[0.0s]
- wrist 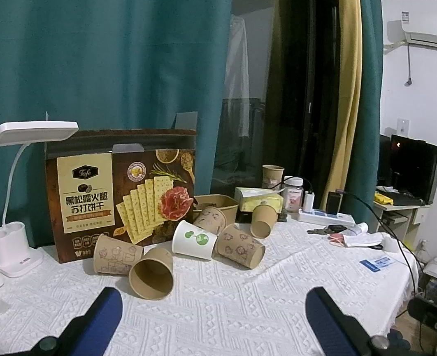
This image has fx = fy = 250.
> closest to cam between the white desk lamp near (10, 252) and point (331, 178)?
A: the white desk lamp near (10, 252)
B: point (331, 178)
A
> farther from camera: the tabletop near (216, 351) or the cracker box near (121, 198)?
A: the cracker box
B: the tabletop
A
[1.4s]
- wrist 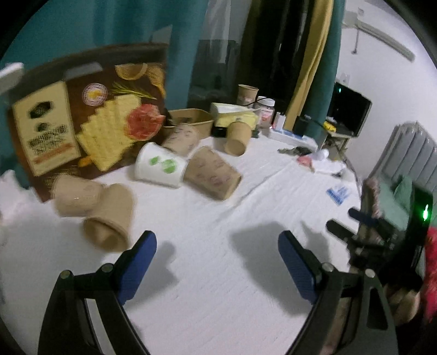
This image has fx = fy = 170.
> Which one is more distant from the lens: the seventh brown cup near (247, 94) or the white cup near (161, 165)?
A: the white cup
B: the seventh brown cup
B
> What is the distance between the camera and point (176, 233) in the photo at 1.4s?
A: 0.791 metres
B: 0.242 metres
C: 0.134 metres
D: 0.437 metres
B
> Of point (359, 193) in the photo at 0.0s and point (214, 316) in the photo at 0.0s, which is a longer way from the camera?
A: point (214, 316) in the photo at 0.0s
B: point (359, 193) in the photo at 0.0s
B
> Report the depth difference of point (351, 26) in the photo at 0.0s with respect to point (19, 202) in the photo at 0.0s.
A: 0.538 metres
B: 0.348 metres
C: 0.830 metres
A
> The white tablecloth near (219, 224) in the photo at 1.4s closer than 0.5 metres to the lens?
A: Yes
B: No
A
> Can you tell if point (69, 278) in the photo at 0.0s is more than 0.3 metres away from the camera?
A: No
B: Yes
B
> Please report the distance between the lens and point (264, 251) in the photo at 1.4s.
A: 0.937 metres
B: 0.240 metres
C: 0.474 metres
B
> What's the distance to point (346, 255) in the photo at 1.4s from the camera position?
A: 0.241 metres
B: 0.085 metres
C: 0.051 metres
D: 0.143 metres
A
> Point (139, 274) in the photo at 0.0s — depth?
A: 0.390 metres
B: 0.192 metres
A
